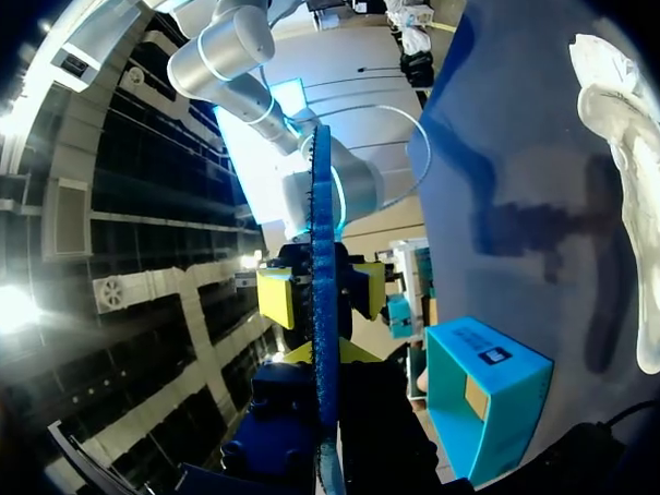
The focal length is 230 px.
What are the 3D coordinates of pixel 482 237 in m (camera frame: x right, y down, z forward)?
(0.353, -0.025, 0.450)

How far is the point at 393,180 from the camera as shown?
2034 mm

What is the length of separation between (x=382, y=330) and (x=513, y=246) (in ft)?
7.308

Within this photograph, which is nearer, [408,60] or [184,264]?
[408,60]

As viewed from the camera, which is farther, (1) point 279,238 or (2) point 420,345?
(1) point 279,238

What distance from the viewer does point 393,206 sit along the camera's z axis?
6.903ft

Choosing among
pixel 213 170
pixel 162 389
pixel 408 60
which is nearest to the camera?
pixel 408 60

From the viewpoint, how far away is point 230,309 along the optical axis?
15.885 ft

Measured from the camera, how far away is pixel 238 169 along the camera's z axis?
157.1 cm

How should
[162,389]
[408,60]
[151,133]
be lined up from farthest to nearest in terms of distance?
1. [151,133]
2. [162,389]
3. [408,60]

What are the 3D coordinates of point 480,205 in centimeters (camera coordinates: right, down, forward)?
(34.0, -9.6, 43.6)

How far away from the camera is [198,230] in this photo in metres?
4.457

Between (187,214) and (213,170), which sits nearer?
(187,214)

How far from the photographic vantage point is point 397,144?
1.948 m

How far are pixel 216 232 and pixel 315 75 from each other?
4206 millimetres

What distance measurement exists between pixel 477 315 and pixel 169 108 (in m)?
6.297

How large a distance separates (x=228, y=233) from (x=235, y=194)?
115.3 centimetres

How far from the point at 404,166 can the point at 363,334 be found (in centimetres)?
178.2

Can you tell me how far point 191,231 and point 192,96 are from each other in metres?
4.807

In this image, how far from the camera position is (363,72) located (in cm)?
186.0

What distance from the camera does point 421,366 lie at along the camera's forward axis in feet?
4.302

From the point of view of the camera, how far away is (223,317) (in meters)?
4.565

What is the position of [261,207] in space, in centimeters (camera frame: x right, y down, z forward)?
(-55.3, -32.1, 178.6)
